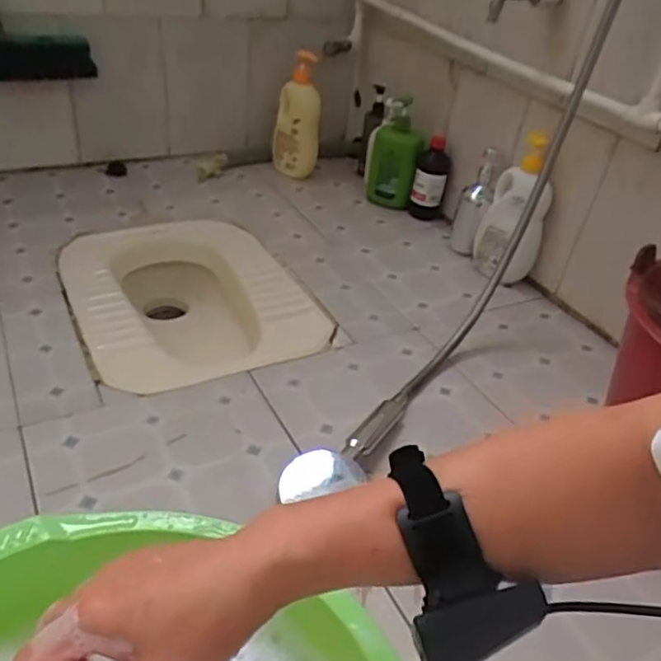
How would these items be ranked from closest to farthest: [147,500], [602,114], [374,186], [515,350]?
[147,500] → [602,114] → [515,350] → [374,186]

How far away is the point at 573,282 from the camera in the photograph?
3.477 feet

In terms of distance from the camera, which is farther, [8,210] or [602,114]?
[8,210]

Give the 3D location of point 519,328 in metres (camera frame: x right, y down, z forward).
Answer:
(0.325, -0.004, 1.053)

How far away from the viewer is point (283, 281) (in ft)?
3.608

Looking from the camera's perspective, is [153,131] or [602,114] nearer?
[602,114]

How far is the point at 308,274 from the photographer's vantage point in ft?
3.678

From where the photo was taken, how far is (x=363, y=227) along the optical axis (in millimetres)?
1238

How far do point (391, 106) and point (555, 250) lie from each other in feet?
1.711

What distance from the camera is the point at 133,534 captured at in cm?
46.1

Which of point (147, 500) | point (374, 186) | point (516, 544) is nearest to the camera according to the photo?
point (516, 544)

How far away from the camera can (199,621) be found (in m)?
0.303

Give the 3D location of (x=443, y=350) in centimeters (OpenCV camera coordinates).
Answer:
(17.9, 3.2, 96.7)

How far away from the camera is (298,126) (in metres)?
1.337

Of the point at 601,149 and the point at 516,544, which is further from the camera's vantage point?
the point at 601,149

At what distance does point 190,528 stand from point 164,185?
41.50 inches

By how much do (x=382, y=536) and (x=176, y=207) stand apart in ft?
3.688

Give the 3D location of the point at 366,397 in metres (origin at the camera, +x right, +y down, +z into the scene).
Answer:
(0.051, 0.095, 0.865)

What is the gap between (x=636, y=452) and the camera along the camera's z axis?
32.2 cm

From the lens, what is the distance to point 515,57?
106.6cm

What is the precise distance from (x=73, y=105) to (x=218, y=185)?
32.8 cm

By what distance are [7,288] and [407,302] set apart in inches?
25.99

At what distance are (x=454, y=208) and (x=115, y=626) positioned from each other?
118.7 centimetres
